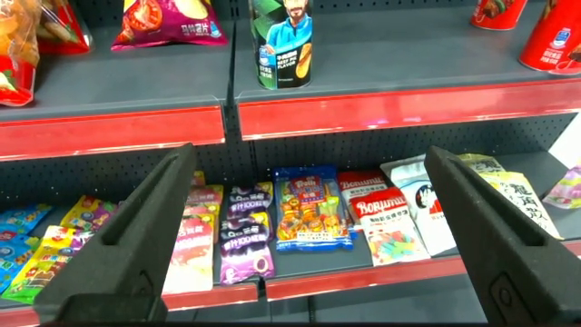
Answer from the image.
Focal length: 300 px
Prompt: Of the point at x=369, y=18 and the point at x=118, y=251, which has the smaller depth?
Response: The point at x=118, y=251

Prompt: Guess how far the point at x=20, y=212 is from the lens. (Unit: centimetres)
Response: 72.8 centimetres

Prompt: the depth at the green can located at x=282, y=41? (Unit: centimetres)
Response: 29.3 centimetres

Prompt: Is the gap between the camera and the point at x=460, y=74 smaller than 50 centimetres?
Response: Yes

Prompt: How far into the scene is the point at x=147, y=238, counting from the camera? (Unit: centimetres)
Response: 8.1 centimetres

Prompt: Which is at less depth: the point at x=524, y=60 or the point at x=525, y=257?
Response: The point at x=525, y=257

